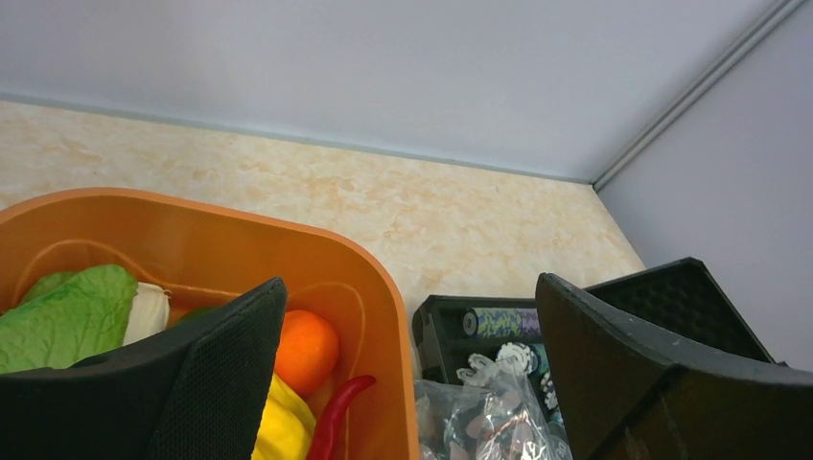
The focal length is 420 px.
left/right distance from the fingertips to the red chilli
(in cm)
left: 6.0cm

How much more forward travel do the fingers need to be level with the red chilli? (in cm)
about 0.9cm

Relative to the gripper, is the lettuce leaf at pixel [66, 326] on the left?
yes

